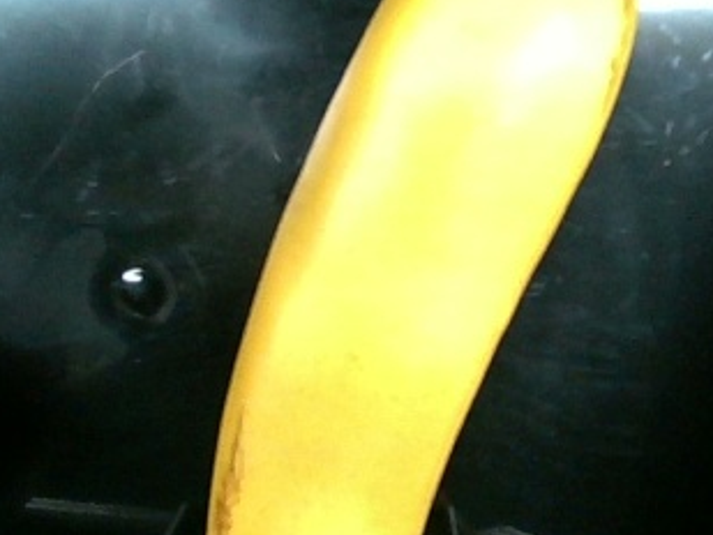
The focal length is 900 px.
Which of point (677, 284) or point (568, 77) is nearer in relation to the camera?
point (568, 77)

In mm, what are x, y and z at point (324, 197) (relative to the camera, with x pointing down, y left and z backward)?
(-9, 4, -119)

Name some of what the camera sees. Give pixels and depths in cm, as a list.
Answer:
- banana (409, 268): 11.7 cm

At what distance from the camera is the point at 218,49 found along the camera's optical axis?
0.18 m

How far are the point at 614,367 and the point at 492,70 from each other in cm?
10.5

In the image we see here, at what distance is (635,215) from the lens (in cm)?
19.0

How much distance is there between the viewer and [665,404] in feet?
0.65

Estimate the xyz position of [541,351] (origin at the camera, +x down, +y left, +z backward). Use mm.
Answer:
(19, -41, -197)

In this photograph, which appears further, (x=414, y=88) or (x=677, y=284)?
(x=677, y=284)

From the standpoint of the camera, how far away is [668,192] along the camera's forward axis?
0.19 metres

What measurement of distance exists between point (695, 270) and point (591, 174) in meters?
0.03

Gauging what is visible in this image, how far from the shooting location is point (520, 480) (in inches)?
8.01

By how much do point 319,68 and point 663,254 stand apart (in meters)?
0.08

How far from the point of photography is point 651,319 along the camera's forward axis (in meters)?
0.19

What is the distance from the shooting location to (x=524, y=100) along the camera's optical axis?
4.44 inches

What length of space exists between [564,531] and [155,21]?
0.474 feet

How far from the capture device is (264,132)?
188 millimetres
